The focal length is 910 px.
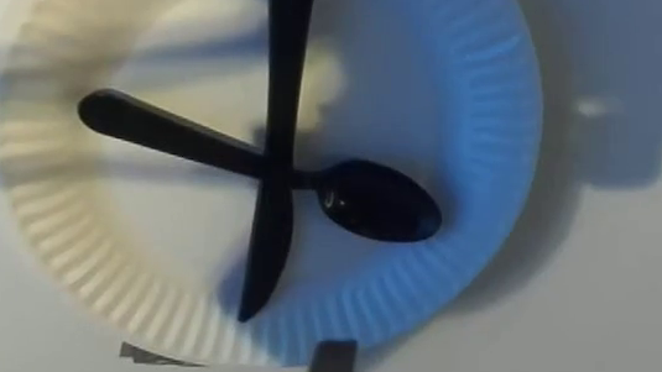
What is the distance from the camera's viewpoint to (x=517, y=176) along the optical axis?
38.4 centimetres

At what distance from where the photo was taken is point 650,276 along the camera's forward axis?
1.519 ft

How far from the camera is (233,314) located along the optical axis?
41.1 centimetres

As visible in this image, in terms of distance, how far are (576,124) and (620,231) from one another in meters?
0.071

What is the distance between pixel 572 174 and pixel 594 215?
0.029 meters

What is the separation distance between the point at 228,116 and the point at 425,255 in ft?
0.341

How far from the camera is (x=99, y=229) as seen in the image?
15.23 inches

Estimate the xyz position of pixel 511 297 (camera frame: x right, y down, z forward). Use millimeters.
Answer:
(92, 57, 453)

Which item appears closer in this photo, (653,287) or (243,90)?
(243,90)

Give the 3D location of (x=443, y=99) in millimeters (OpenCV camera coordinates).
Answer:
(47, -36, 377)

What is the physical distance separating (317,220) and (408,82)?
0.234 feet

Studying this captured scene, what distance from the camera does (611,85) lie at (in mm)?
401

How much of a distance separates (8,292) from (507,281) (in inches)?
9.07

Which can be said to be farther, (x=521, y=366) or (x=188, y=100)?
(x=521, y=366)

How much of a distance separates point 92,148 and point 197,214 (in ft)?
0.162

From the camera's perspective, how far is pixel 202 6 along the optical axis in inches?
13.92

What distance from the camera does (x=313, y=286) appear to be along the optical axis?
0.408 meters

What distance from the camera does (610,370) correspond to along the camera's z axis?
49.3 cm

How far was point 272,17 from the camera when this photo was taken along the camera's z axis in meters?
0.345

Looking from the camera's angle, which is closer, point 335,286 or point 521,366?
point 335,286

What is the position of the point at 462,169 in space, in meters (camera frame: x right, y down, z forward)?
(0.057, -0.007, 0.387)
